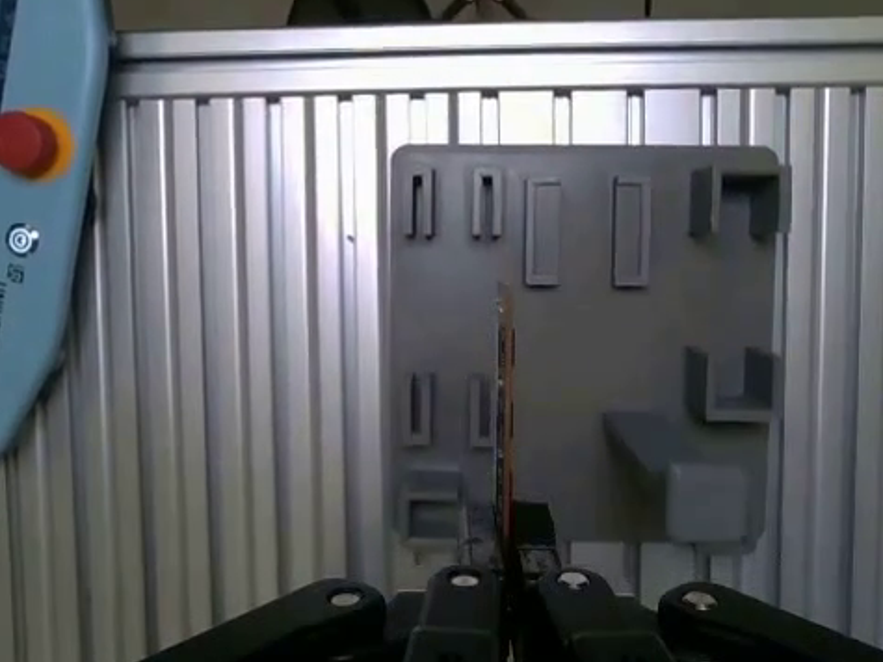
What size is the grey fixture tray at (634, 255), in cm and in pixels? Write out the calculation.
Actual size ≈ 21.5 cm
Opposite edges: (590, 147), (590, 540)
Size in the image = 540 - 147 = 393 px
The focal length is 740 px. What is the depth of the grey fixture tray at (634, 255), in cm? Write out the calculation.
Distance from the camera = focal length × actual size / size in the image = 740 × 21.5 / 393 = 40.5 cm
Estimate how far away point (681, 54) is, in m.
0.395
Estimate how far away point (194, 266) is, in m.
0.411
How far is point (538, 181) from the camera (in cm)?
38.2
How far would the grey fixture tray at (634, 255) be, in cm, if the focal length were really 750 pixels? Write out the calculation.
Distance from the camera = focal length × actual size / size in the image = 750 × 21.5 / 393 = 41.0 cm
